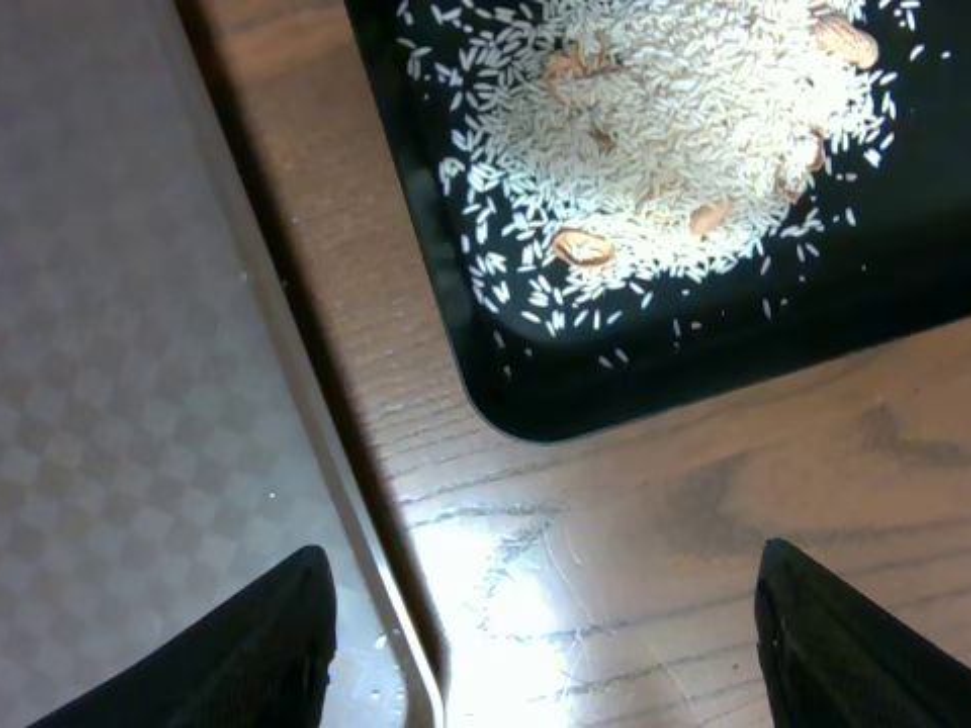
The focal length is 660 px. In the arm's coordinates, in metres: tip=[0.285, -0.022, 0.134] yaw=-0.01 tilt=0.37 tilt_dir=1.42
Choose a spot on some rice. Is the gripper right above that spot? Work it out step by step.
Rice: at (680, 142)
Where the gripper would land: (513, 431)
Error right in the image ≈ 0.056 m
Error up in the image ≈ 0.101 m
Image right, in the arm's axes = (cos(yaw), sin(yaw)) = (cos(-0.01), sin(-0.01)) = (1.000, -0.010)
Image up, in the arm's axes = (-sin(yaw), cos(yaw)) = (0.010, 1.000)
Move = error right × image right + error up × image up = 0.056 × (1.000, -0.010) + 0.101 × (0.010, 1.000) = (0.057, 0.100) m
New position = tip + move = (0.285, -0.022) + (0.057, 0.100) = (0.342, 0.078) m
Distance to move = √(0.057² + 0.100²) = 0.115 m
Lined up (within 0.02 m)? 0.115 ≥ 0.02, so no
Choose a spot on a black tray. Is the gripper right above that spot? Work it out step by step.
Black tray: at (559, 413)
Where the gripper would land: (513, 431)
Error right in the image ≈ 0.016 m
Error up in the image ≈ 0.008 m
Image right, in the arm's axes = (cos(yaw), sin(yaw)) = (cos(-0.01), sin(-0.01)) = (1.000, -0.010)
Image up, in the arm's axes = (-sin(yaw), cos(yaw)) = (0.010, 1.000)
Move = error right × image right + error up × image up = 0.016 × (1.000, -0.010) + 0.008 × (0.010, 1.000) = (0.016, 0.008) m
New position = tip + move = (0.285, -0.022) + (0.016, 0.008) = (0.301, -0.014) m
Distance to move = √(0.016² + 0.008²) = 0.018 m
Lined up (within 0.02 m)? 0.018 < 0.02, so yes
